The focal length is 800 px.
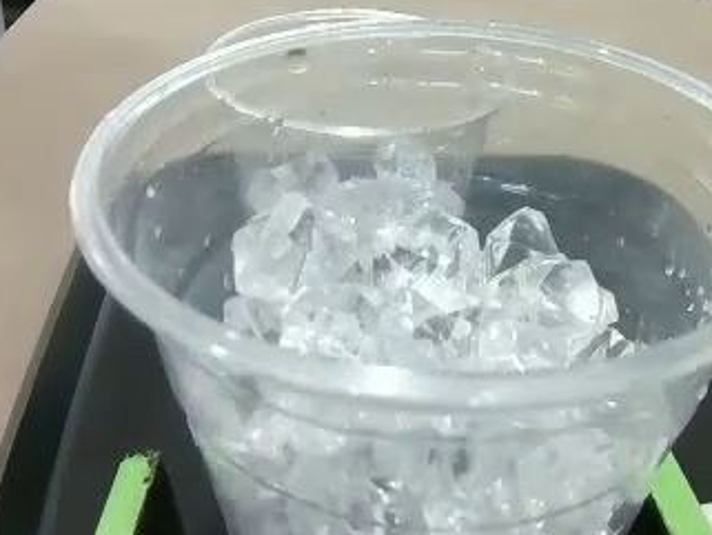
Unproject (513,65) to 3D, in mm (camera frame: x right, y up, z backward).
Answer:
(26, 33, -129)

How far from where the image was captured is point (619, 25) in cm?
58.3

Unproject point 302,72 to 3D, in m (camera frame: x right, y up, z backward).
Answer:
(-0.009, 0.032, -0.128)

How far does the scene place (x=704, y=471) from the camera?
0.242 meters

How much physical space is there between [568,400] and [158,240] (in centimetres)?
6.1

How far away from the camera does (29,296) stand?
30.7 cm

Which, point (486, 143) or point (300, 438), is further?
point (486, 143)

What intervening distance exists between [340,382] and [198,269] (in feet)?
0.163

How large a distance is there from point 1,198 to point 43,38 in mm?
216

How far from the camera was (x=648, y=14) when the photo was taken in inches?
24.09

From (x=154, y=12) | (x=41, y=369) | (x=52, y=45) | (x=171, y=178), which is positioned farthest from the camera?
(x=154, y=12)

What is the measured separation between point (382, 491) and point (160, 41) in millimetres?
494

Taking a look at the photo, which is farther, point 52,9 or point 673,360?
point 52,9

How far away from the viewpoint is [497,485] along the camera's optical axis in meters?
0.079

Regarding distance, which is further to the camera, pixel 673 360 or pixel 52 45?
pixel 52 45

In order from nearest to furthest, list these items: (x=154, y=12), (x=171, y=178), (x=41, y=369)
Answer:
(x=171, y=178) < (x=41, y=369) < (x=154, y=12)

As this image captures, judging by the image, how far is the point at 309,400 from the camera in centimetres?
7.2

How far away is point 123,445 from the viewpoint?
248 mm

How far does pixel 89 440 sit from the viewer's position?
0.247 metres

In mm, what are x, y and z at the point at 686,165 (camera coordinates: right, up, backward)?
(47, 14, -106)

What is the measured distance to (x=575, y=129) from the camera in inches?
4.79

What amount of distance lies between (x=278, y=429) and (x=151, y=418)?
7.60 inches

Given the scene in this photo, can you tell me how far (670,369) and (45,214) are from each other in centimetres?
33.3
